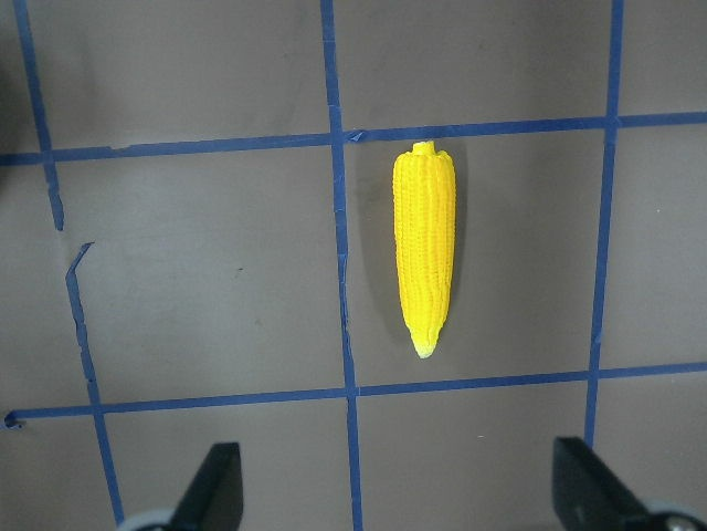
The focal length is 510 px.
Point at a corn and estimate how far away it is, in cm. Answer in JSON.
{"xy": [423, 172], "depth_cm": 39.9}
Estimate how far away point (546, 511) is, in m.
0.536
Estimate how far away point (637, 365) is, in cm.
49.7
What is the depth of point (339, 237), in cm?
45.4
